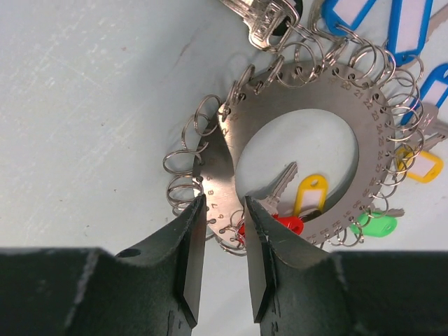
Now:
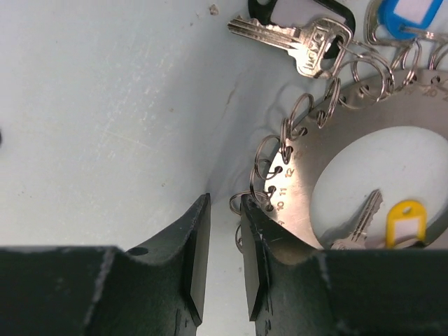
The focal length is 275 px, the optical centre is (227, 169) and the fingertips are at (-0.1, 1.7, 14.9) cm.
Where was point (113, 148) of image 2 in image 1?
[54, 75]
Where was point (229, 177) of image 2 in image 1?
[170, 128]
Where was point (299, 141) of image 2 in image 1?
[238, 104]
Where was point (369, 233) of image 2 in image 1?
[282, 198]
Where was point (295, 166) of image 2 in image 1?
[229, 127]
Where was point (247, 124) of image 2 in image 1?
[196, 79]
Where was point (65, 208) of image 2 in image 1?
out of view
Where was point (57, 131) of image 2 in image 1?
out of view
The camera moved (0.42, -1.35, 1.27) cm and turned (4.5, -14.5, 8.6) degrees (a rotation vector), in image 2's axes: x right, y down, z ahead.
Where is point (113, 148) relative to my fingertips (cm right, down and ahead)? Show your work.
Same point in image 1: (54, 75)
Lens distortion: small
With the camera's turn undone = (54, 75) rotated by (-4.5, 14.5, -8.6) degrees = (133, 126)
Shift in y = 126 - 148 = -22 px
Pixels from centre = 126 - 169 = -43 px
Depth = (focal length · move down - pixels from centre · move ahead) / shift = (275 · (-1.35) - (-43) · 1.27) / (-22) = (-371.25 - (-54.61)) / (-22) = -316.64 / (-22) = 14.4 cm
Right of the camera = (x - centre x) · depth / focal length = (113 - 227) · 14.4 / 275 = -6.0 cm
Down from the camera = (y - centre y) · depth / focal length = (148 - 169) · 14.4 / 275 = -1.1 cm
Offset = (right, down, depth) - fingertips = (-6.0, -1.1, 14.4) - (-0.1, 1.7, 14.9) = (-5.9, -2.8, -0.5) cm
Would closing now pinch that exact spot? no
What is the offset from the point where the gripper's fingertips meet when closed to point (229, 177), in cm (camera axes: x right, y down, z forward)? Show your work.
Same point in image 1: (170, 128)
Lens distortion: small
With the camera's turn undone = (170, 128) rotated by (-4.5, 14.5, -8.6) degrees = (237, 154)
Shift in y = 154 - 177 = -23 px
Pixels from centre = 154 - 169 = -15 px
Depth = (focal length · move down - pixels from centre · move ahead) / shift = (275 · (-1.35) - (-15) · 1.27) / (-23) = (-371.25 - (-19.05)) / (-23) = -352.2 / (-23) = 15.3 cm
Right of the camera = (x - centre x) · depth / focal length = (229 - 227) · 15.3 / 275 = 0.1 cm
Down from the camera = (y - centre y) · depth / focal length = (177 - 169) · 15.3 / 275 = 0.4 cm
Offset = (right, down, depth) - fingertips = (0.1, 0.4, 15.3) - (-0.1, 1.7, 14.9) = (0.2, -1.3, 0.4) cm
Would closing now pinch that exact spot? maybe
